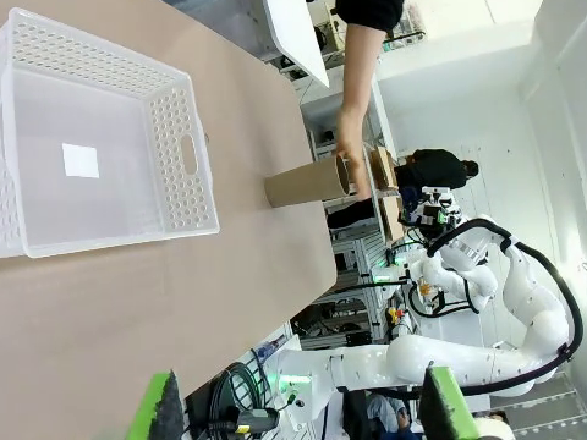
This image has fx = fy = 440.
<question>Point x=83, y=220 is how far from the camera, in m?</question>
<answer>Somewhere near 0.425 m.</answer>
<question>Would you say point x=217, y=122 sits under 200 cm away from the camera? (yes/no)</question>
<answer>Yes</answer>
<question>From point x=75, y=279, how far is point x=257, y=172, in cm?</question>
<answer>That's roughly 50.8 cm.</answer>
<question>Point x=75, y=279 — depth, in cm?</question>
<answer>About 39.7 cm from the camera.</answer>
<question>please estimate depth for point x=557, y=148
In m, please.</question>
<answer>Looks like 3.791 m.</answer>
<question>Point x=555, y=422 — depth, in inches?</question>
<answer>Around 139.7 in.</answer>
